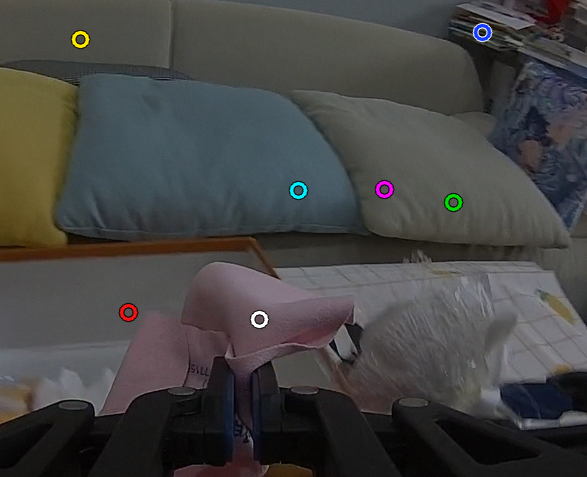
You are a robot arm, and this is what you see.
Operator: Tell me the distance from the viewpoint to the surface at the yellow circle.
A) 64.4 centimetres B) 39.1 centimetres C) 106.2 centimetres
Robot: C) 106.2 centimetres
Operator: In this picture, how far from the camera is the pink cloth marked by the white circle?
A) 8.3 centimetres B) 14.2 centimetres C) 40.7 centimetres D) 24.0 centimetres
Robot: B) 14.2 centimetres
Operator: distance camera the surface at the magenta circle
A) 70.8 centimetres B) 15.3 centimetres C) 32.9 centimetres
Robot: A) 70.8 centimetres
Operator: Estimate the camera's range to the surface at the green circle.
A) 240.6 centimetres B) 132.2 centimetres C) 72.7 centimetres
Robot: C) 72.7 centimetres
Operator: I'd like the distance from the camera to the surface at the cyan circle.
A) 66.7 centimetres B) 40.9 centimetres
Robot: A) 66.7 centimetres
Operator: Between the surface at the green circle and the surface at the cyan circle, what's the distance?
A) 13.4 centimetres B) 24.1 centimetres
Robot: B) 24.1 centimetres
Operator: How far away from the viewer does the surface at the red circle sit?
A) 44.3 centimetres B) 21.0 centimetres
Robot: A) 44.3 centimetres
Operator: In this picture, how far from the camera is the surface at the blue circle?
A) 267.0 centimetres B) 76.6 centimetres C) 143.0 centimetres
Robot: C) 143.0 centimetres
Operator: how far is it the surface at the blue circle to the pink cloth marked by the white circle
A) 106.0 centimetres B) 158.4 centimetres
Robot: B) 158.4 centimetres
